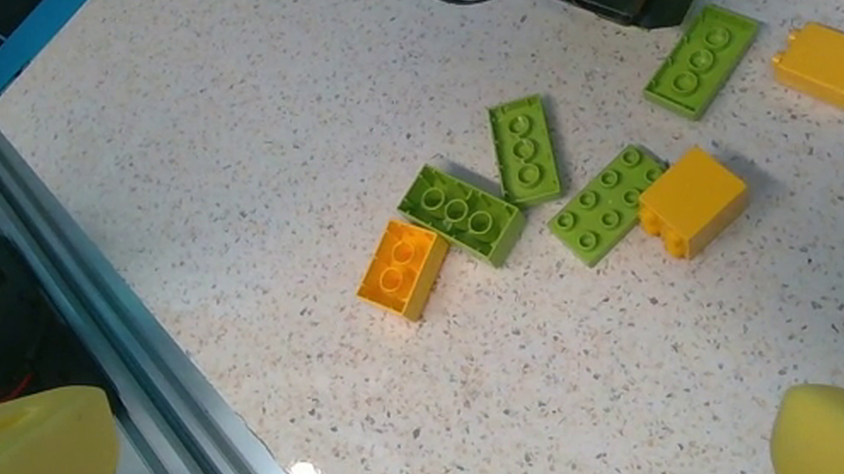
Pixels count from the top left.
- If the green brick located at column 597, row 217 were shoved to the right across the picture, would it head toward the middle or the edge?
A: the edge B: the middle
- A
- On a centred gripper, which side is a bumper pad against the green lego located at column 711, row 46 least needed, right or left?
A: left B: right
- A
